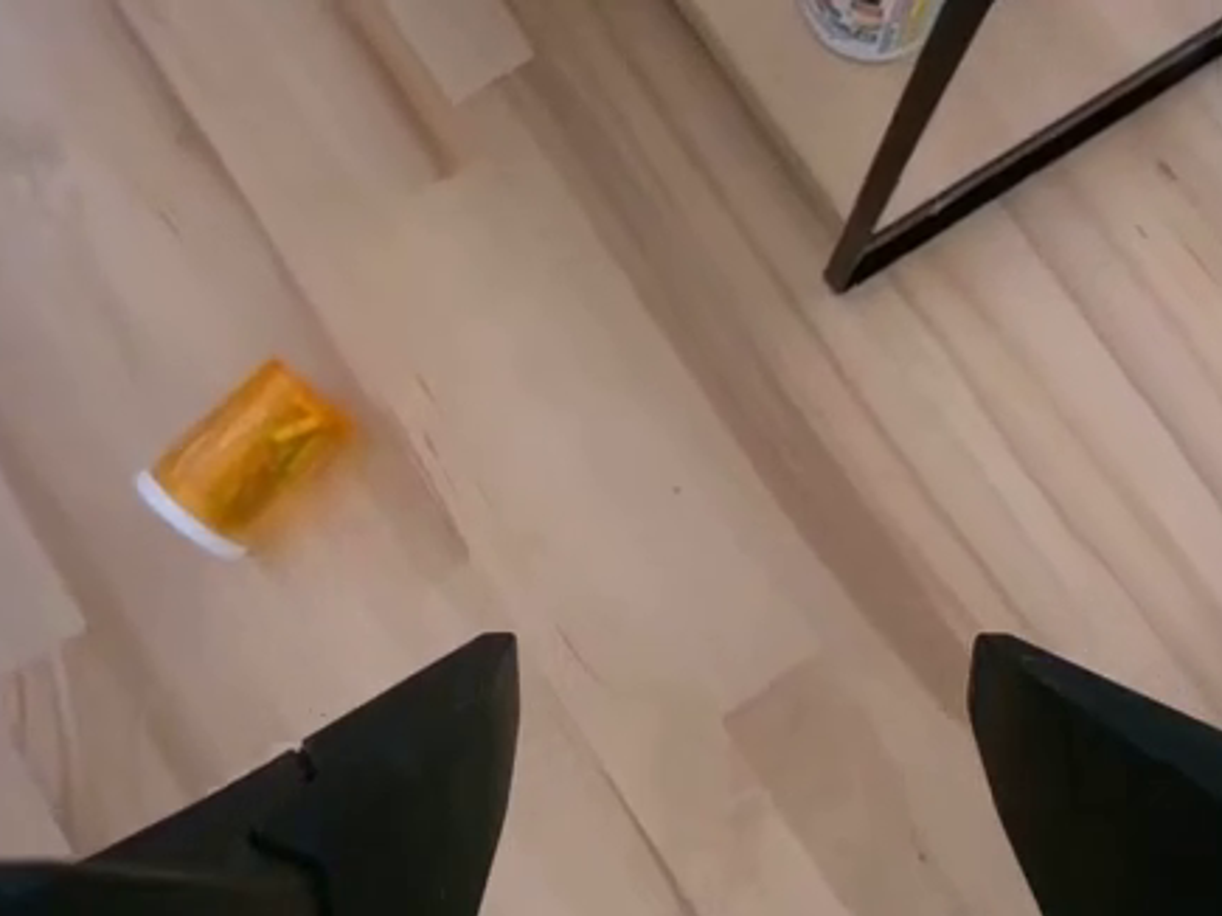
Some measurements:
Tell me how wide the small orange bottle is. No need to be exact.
About 4 centimeters
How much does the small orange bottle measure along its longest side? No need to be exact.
About 7 centimeters
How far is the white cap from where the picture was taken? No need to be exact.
About 31 centimeters
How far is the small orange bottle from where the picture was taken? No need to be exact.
About 33 centimeters
